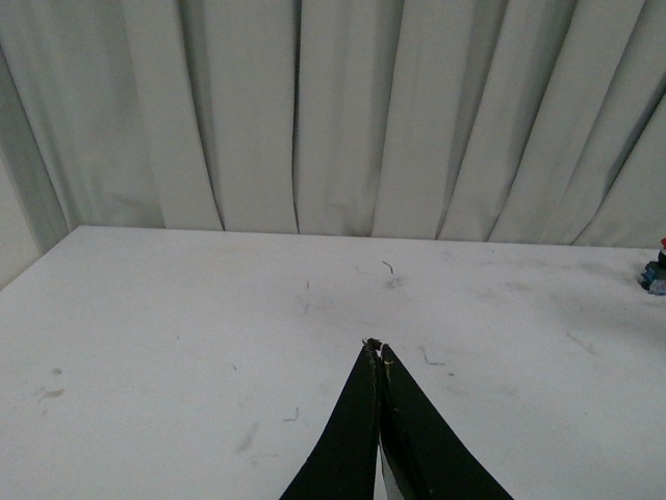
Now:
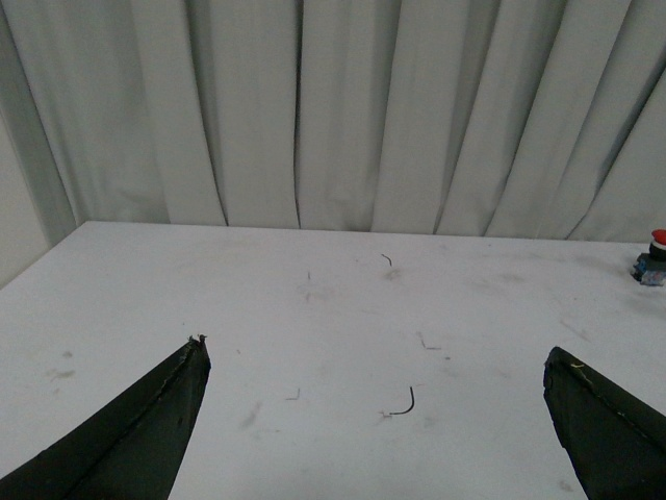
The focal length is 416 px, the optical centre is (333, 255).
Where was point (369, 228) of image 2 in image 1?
[370, 233]
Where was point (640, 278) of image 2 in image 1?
[648, 287]
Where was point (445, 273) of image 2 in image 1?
[448, 281]
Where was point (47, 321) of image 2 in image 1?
[36, 334]
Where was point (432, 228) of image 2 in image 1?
[434, 233]
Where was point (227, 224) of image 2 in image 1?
[223, 229]
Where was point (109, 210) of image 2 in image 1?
[102, 215]
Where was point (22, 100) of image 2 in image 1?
[8, 102]
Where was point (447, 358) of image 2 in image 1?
[451, 375]
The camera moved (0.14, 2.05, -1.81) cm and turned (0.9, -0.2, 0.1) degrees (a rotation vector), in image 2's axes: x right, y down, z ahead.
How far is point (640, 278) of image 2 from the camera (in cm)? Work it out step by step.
Same point in image 1: (648, 287)
Lens distortion: small
Without the rotation = (648, 287) rotated by (-0.9, 0.2, -0.1) degrees = (651, 293)
Shift in y = 293 - 278 = 15 px
Pixels from centre = 293 - 255 = 38 px
Depth = (focal length * move down - pixels from centre * move ahead) / shift = (416 * 2.05 - 38 * (-1.81)) / 15 = (852.8 - (-68.78)) / 15 = 921.58 / 15 = 61.4 cm
